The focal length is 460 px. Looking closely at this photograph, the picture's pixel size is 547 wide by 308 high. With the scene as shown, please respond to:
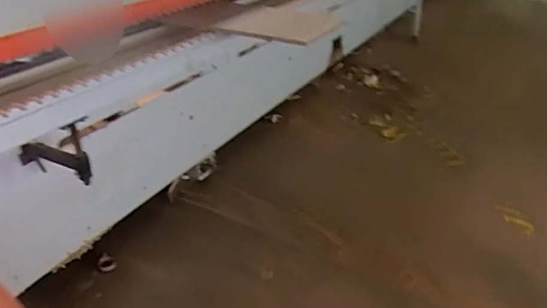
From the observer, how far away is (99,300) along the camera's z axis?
5.902ft

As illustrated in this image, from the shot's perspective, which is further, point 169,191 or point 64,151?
point 169,191

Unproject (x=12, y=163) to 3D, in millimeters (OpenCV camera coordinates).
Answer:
(-873, 33, 1540)

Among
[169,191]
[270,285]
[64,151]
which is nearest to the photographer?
[64,151]

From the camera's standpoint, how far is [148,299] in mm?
1834

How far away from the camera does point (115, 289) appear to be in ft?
6.07

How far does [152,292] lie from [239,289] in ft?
1.14

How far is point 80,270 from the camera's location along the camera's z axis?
186.3 cm

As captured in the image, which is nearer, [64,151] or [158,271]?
[64,151]

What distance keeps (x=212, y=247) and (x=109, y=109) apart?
0.77 m

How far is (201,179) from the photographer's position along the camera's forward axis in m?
2.55

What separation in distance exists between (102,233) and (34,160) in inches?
20.72

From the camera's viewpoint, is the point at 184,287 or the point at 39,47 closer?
the point at 39,47

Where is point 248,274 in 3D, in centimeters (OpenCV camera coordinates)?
(-10.9, 51.3, 196.4)

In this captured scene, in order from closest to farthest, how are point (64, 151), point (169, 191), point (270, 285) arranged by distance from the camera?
point (64, 151) < point (270, 285) < point (169, 191)

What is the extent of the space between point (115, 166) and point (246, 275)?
2.446 ft

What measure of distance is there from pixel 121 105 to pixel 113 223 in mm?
548

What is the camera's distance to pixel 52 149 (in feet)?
4.85

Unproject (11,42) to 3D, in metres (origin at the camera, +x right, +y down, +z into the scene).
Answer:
(-0.815, -0.346, 1.431)

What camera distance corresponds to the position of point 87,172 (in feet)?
4.69

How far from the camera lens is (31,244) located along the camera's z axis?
1.64m

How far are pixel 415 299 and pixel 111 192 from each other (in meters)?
1.35

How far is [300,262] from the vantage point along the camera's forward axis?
197.8 cm
